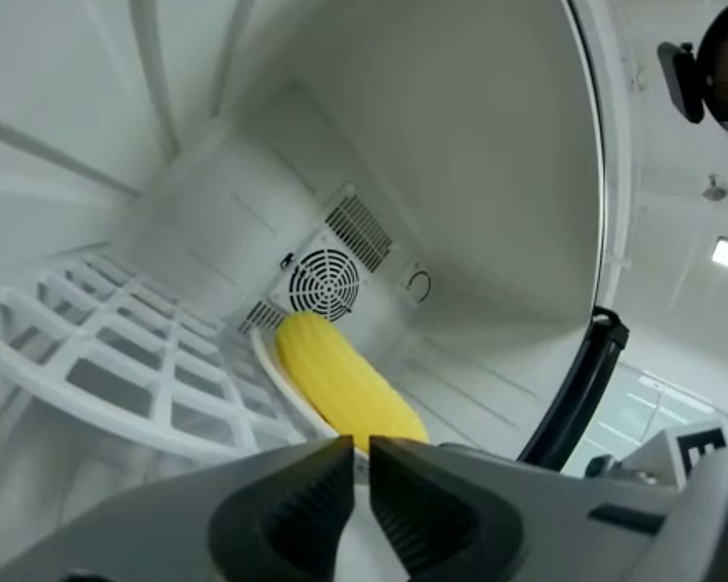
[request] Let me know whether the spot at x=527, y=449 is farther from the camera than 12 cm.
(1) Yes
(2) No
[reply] 1
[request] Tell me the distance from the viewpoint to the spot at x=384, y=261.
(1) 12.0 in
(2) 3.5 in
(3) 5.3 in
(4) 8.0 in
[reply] 1
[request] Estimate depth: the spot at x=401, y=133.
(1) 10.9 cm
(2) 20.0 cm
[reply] 2
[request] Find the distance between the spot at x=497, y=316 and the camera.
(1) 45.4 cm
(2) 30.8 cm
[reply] 2
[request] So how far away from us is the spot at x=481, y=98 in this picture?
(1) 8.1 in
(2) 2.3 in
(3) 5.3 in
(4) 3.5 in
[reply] 3
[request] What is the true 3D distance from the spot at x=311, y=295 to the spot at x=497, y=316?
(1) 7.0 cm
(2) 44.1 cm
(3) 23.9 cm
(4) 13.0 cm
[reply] 3
